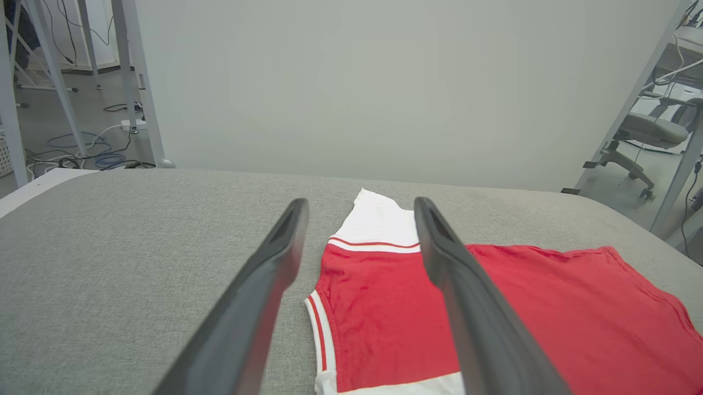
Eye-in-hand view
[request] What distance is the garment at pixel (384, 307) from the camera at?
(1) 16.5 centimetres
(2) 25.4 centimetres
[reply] 2
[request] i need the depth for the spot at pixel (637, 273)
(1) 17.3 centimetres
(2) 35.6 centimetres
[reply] 2
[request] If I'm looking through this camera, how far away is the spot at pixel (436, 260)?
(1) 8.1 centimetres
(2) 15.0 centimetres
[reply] 1
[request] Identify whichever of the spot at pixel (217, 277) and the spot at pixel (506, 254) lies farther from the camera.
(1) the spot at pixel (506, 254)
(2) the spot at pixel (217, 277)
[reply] 1
